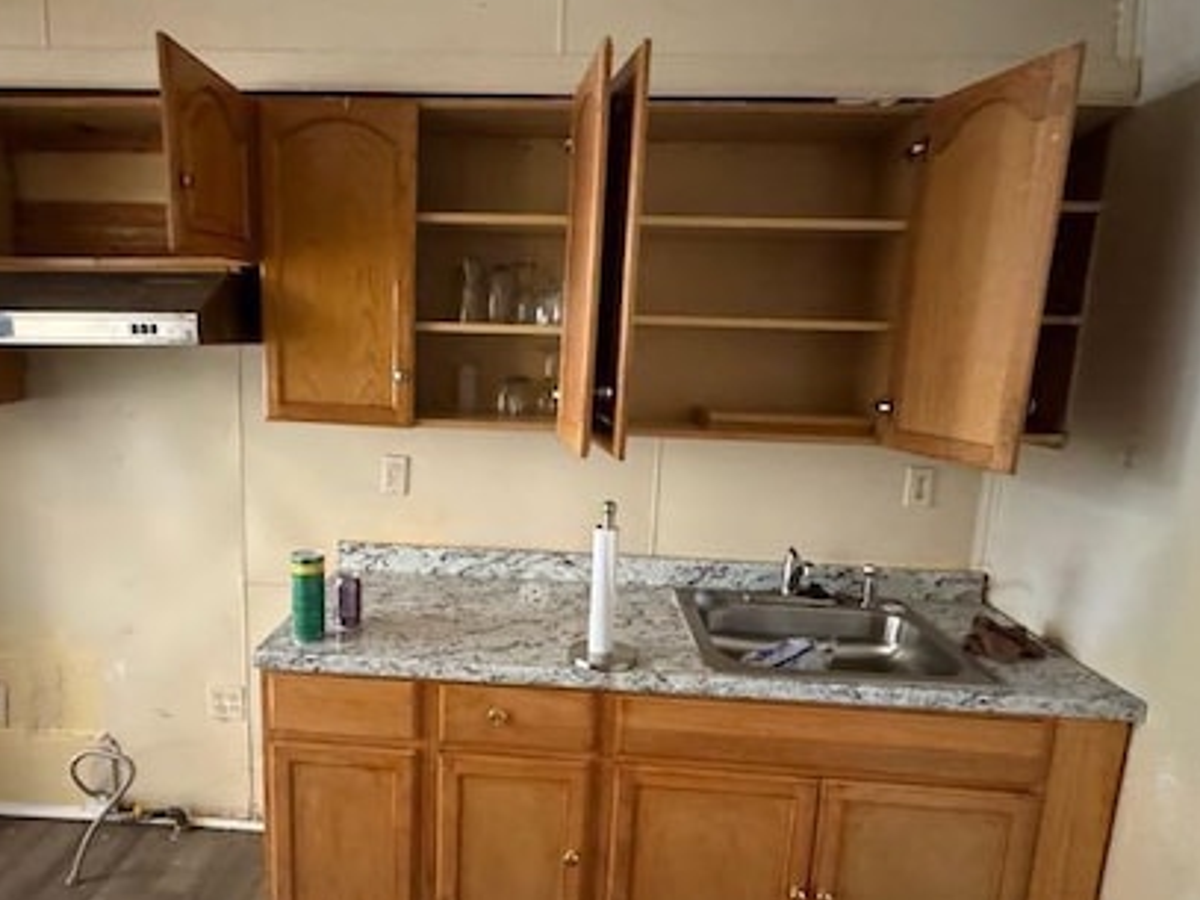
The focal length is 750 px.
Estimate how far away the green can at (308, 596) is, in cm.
173.0
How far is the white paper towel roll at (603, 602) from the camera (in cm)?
162.4
